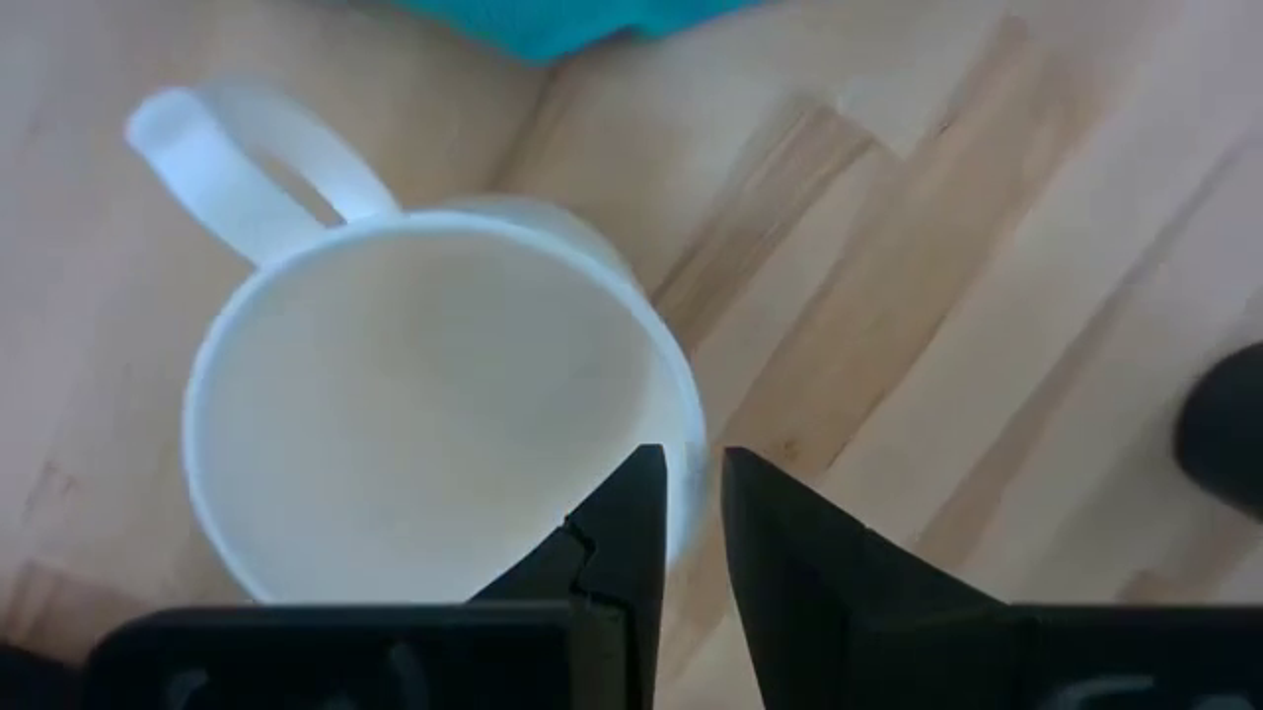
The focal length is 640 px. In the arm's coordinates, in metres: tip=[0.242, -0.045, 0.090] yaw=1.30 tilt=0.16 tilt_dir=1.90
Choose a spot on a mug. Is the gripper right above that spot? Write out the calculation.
Mug: pixel (441, 365)
Going straight down, the gripper lands at: (637, 359)
Gap right in the image: about -0.056 m
Gap up in the image: about -0.001 m
Image right, in the arm's axes = (cos(yaw), sin(yaw)) = (cos(1.30), sin(1.30)) = (0.267, 0.964)
Image up, in the arm's axes = (-sin(yaw), cos(yaw)) = (-0.964, 0.267)
Move = gap right * image right + gap up * image up = -0.056 * (0.267, 0.964) + (-0.001) * (-0.964, 0.267) = (-0.014, -0.054) m
New position = tip + move = (0.242, -0.045) + (-0.014, -0.054) = (0.228, -0.099) m
Length of the move = sqrt((-0.014)^2 + (-0.054)^2) = 0.056 m
Lined up (within 0.02 m)? 0.056 >= 0.02, so no
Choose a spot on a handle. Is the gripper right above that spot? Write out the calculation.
Handle: pixel (200, 129)
Going straight down, the gripper lands at: (637, 359)
Gap right in the image: about -0.078 m
Gap up in the image: about 0.057 m
Image right, in the arm's axes = (cos(yaw), sin(yaw)) = (cos(1.30), sin(1.30)) = (0.267, 0.964)
Image up, in the arm's axes = (-sin(yaw), cos(yaw)) = (-0.964, 0.267)
Move = gap right * image right + gap up * image up = -0.078 * (0.267, 0.964) + 0.057 * (-0.964, 0.267) = (-0.076, -0.060) m
New position = tip + move = (0.242, -0.045) + (-0.076, -0.060) = (0.166, -0.105) m
Length of the move = sqrt((-0.076)^2 + (-0.060)^2) = 0.097 m
Lined up (within 0.02 m)? 0.097 >= 0.02, so no
